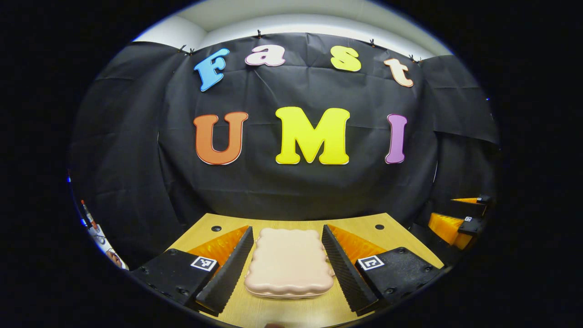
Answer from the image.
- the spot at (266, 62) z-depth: 541 mm.
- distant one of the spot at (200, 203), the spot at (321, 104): The spot at (200, 203).
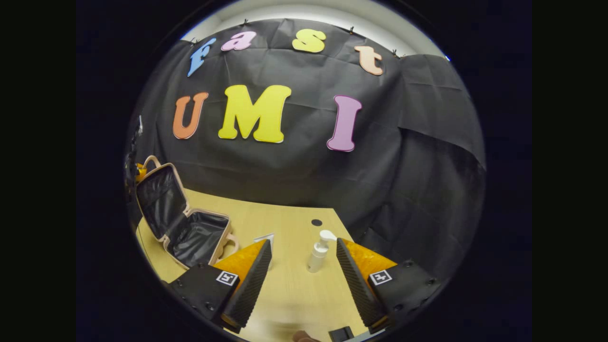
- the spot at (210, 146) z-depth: 681 mm.
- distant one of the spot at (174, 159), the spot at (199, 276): The spot at (174, 159).
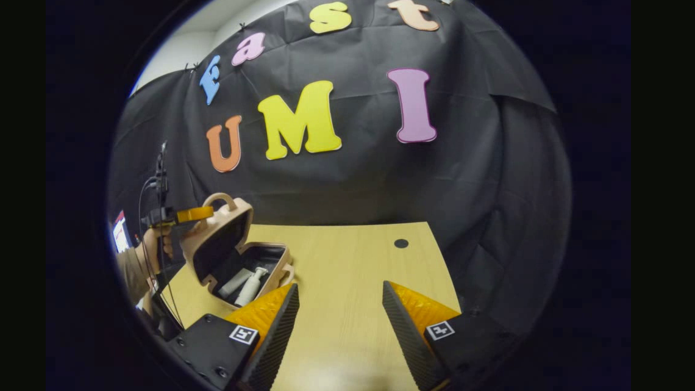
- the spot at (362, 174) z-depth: 783 mm.
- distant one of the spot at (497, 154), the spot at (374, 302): The spot at (497, 154).
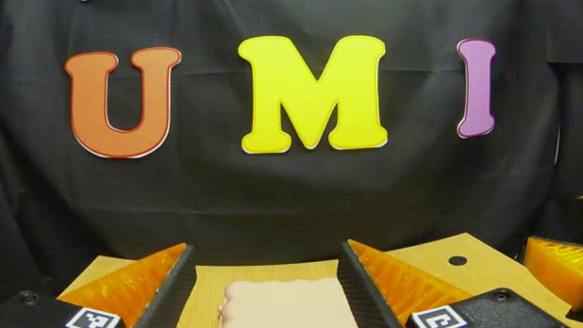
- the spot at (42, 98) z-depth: 521 mm.
